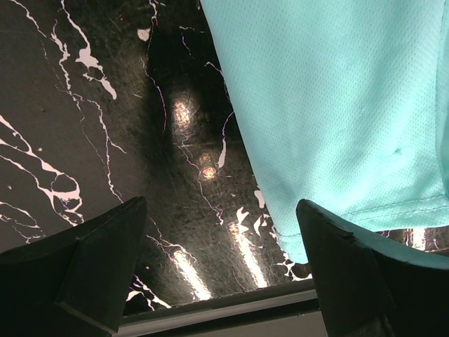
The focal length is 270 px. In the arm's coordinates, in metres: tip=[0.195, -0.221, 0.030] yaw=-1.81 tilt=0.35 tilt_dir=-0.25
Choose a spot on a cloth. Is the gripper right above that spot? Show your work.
Cloth: at (337, 83)
Going straight down, the gripper lands at: (222, 184)
Offset right in the picture ~ 0.054 m
Offset up in the picture ~ 0.064 m
Picture right, in the arm's axes = (cos(yaw), sin(yaw)) = (cos(-1.81), sin(-1.81)) = (-0.237, -0.972)
Picture up, in the arm's axes = (-sin(yaw), cos(yaw)) = (0.972, -0.237)
Move = offset right * picture right + offset up * picture up = 0.054 * (-0.237, -0.972) + 0.064 * (0.972, -0.237) = (0.049, -0.068) m
Target = tip + move = (0.195, -0.221) + (0.049, -0.068) = (0.244, -0.289) m
Distance to move = sqrt(0.049**2 + (-0.068)**2) = 0.084 m
Lined up (within 0.02 m)? 0.084 >= 0.02, so no
